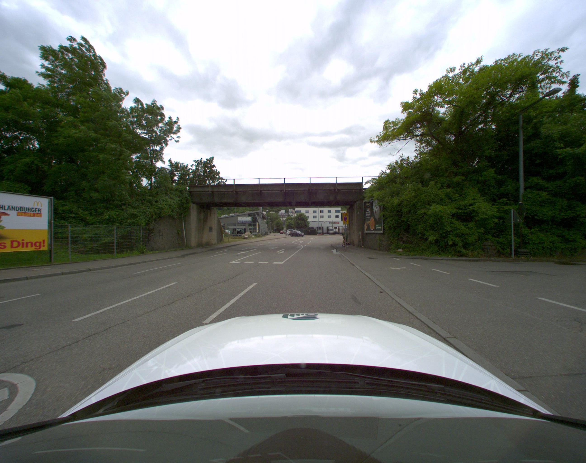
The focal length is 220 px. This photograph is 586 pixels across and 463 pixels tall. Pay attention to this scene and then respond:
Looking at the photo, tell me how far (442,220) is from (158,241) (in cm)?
2029

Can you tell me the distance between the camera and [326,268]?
9.24 metres

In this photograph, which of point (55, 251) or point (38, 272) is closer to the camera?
point (38, 272)

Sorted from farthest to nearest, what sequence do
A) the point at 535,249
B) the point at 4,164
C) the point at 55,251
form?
the point at 4,164
the point at 55,251
the point at 535,249

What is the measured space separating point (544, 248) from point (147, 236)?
2534cm

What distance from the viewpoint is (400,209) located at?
14408mm

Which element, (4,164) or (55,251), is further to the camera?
(4,164)

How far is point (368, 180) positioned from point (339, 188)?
11.2 feet

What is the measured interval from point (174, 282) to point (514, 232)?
17.0m

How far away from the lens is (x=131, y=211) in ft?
54.6

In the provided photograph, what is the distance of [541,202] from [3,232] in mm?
26492

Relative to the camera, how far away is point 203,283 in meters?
6.74

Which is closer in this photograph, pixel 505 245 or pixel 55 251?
pixel 505 245

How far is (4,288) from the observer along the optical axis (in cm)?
677

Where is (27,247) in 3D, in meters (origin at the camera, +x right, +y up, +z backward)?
(-12.57, -0.78, -10.22)

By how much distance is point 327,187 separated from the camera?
2136 cm

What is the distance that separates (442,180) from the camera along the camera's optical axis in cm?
1405

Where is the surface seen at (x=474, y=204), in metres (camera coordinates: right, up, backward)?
(10.15, 1.48, -12.53)

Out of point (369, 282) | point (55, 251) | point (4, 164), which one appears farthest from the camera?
point (4, 164)

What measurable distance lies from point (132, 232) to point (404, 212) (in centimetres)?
1908

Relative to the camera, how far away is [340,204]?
25181mm

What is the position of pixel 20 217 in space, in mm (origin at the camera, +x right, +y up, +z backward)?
(-12641, 558, -10017)

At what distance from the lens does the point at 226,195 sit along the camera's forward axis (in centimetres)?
2204
